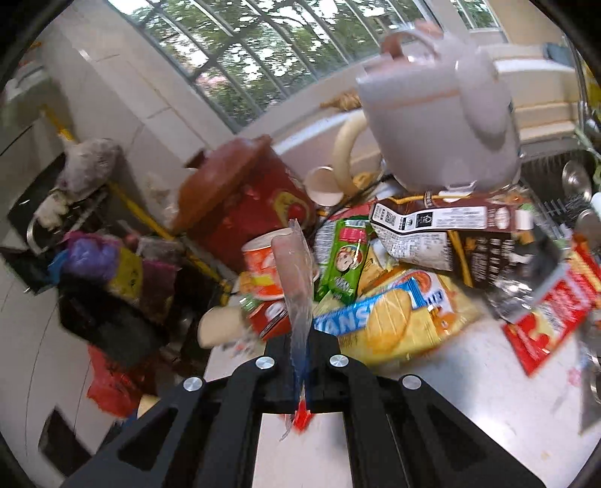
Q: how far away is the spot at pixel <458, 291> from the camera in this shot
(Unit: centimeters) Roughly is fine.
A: 18 cm
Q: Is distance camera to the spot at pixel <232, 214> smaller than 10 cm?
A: No
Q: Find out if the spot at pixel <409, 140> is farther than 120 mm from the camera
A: Yes
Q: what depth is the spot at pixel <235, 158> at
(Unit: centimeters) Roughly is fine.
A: 30 cm
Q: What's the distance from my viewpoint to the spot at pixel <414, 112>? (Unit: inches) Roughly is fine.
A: 7 in
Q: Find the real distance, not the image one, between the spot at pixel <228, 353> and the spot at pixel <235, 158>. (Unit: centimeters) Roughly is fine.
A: 30 cm
